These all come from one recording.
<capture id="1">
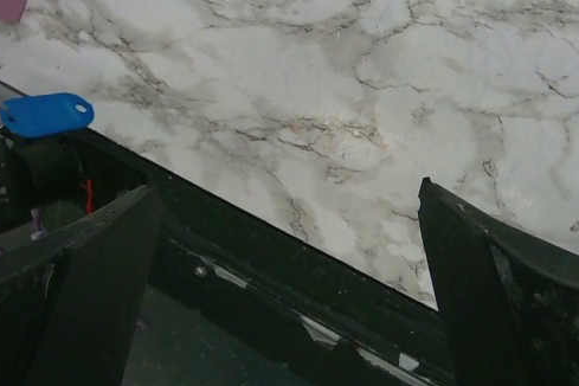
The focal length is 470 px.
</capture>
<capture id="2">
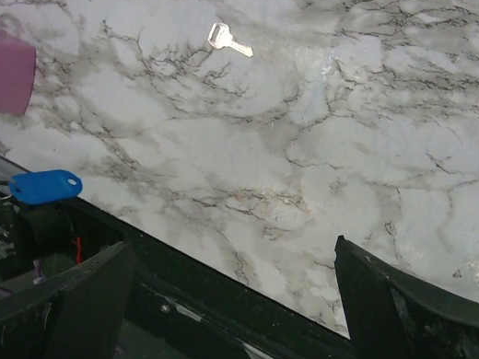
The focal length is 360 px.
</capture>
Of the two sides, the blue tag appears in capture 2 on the left.
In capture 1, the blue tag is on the left.
